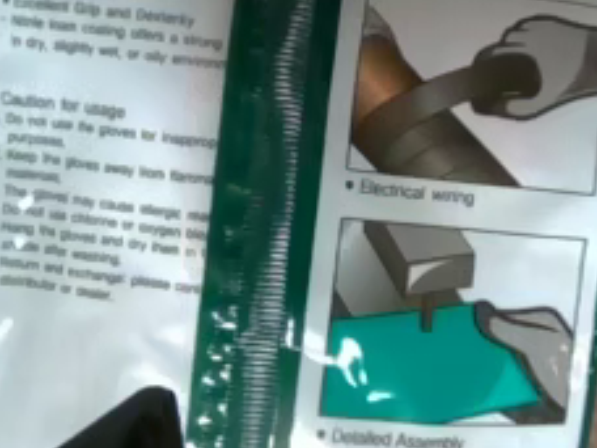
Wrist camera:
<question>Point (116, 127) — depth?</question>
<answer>~16.7 cm</answer>
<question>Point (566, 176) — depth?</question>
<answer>~16.7 cm</answer>
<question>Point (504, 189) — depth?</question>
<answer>~16.7 cm</answer>
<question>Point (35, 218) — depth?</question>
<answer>~17.4 cm</answer>
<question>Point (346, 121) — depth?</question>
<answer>~16.4 cm</answer>
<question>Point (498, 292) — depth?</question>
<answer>~16.9 cm</answer>
